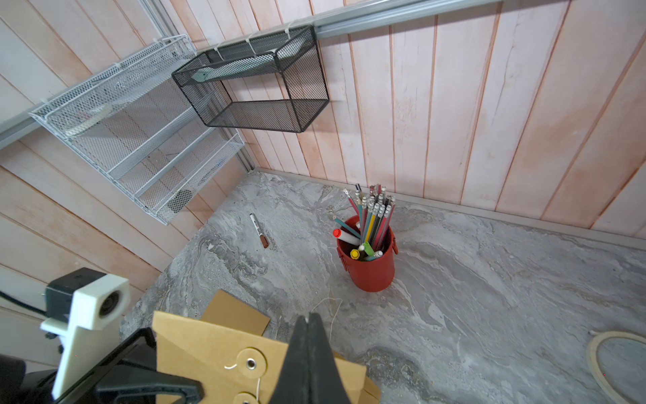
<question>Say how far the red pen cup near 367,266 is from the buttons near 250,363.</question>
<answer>The vector from the red pen cup near 367,266 to the buttons near 250,363 has a length of 24.9 cm.</answer>
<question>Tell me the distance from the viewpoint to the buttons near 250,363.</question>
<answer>The scene depth at the buttons near 250,363 is 18.1 cm.</answer>
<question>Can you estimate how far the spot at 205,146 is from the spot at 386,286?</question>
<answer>Straight-line distance, the spot at 386,286 to the spot at 205,146: 61.8 cm.</answer>
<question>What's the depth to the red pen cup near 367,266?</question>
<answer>The red pen cup near 367,266 sits 38.2 cm from the camera.</answer>
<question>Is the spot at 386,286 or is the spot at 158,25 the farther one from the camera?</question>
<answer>For the spot at 386,286 versus the spot at 158,25, the deeper object is the spot at 158,25.</answer>
